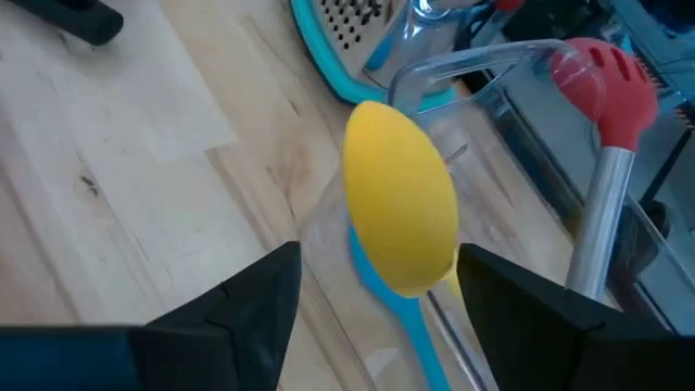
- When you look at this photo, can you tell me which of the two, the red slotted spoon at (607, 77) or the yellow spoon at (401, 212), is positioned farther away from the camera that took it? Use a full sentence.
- Between the red slotted spoon at (607, 77) and the yellow spoon at (401, 212), the greater distance from the camera belongs to the red slotted spoon.
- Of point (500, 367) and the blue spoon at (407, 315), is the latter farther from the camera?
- yes
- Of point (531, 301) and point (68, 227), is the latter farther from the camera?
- yes
